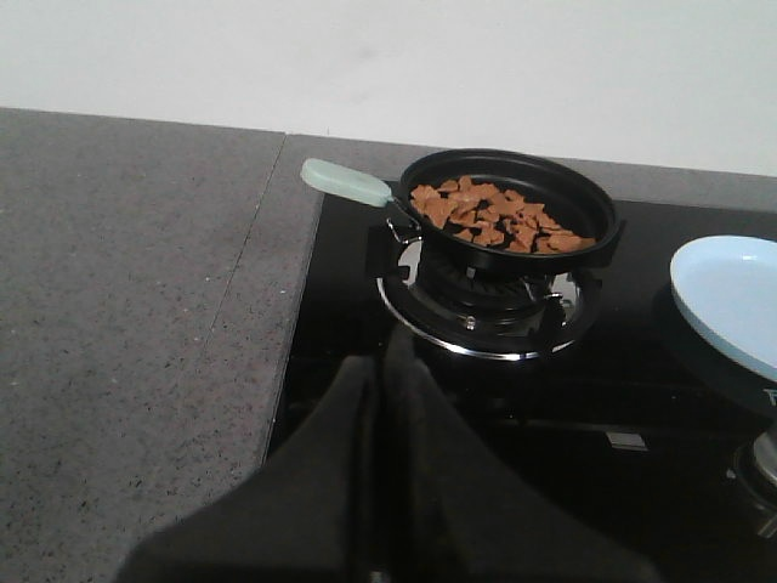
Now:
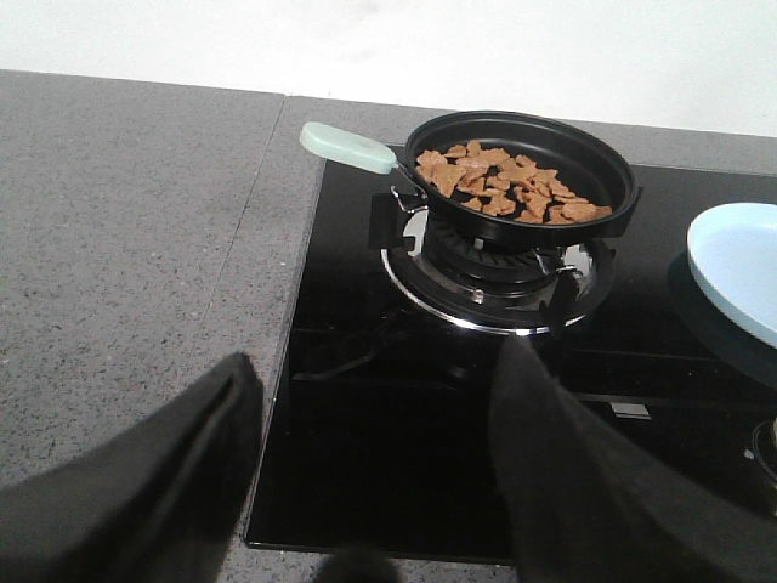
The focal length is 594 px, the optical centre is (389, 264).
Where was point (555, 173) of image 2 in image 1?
[542, 206]
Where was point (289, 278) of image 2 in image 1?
[288, 305]
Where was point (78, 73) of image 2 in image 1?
[87, 111]
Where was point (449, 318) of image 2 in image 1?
[443, 344]
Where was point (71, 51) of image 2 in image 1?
[81, 91]
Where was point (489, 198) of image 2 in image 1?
[480, 230]
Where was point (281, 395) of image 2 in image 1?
[279, 417]
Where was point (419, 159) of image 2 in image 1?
[413, 193]
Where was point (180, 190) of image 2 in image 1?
[184, 222]
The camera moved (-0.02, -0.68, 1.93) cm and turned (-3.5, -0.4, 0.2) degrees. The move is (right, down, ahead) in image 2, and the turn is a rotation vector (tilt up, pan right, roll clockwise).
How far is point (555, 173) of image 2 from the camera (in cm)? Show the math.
Match in image 1: (542, 206)
Lens distortion: small
Without the rotation = (542, 206) rotated by (3.5, 0.4, -0.2) degrees = (547, 168)
Parallax in x = 547 - 555 = -8 px, too small to triangulate
Depth by eye ≈ 45.5 cm
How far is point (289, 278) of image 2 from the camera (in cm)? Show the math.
Match in image 1: (288, 305)
Lens distortion: small
Without the rotation = (288, 305) rotated by (3.5, 0.4, -0.2) degrees = (293, 269)
Parallax in y = 269 - 278 = -9 px, too small to triangulate
Depth by eye ≈ 44.9 cm
